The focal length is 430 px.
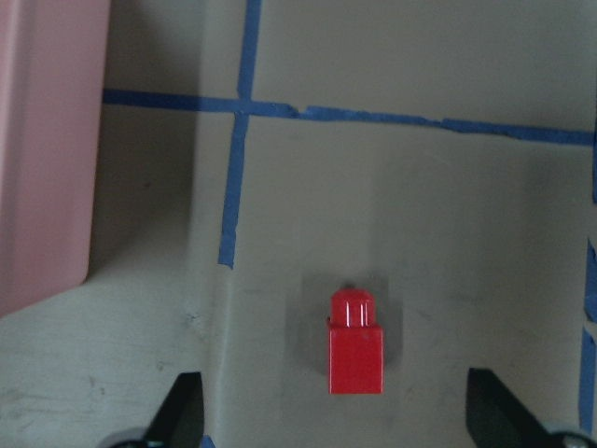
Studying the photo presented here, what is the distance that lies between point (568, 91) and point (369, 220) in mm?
158

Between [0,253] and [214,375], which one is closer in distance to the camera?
[0,253]

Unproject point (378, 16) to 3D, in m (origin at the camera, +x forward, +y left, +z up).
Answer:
(0.288, -0.052, 0.138)

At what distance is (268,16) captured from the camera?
28.7 centimetres

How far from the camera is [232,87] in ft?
0.937

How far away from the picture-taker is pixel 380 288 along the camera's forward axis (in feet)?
0.924

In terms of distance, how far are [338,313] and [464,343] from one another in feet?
0.294

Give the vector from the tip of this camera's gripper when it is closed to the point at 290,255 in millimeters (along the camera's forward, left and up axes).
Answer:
(122, 18, 37)

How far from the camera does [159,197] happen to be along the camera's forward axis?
0.928 feet

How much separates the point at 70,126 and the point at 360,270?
190 mm

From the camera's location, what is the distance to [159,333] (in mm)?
279

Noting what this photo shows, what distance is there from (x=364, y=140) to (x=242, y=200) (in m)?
0.089

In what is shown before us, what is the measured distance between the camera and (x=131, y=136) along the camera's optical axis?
28.4 centimetres

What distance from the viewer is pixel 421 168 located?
28.4cm

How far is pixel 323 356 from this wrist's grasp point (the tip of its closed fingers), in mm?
123

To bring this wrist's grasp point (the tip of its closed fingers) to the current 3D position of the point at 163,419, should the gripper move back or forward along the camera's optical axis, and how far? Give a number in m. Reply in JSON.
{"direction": "back", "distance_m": 0.044}

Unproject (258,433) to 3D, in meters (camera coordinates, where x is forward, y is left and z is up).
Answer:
(0.278, 0.027, -0.134)

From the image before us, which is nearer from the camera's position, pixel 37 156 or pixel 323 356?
pixel 37 156

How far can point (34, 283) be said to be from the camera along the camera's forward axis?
0.210 meters

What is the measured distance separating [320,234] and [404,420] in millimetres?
131

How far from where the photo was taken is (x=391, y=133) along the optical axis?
0.285m

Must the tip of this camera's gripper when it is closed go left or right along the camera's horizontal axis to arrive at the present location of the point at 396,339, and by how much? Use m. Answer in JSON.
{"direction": "right", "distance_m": 0.051}

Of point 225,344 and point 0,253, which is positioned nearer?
point 0,253

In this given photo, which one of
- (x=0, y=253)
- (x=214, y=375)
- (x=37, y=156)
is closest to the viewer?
(x=0, y=253)

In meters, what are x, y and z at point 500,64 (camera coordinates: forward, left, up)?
(0.287, -0.133, 0.106)

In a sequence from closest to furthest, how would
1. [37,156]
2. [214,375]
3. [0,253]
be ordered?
[0,253] → [37,156] → [214,375]

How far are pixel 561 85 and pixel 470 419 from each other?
0.796ft
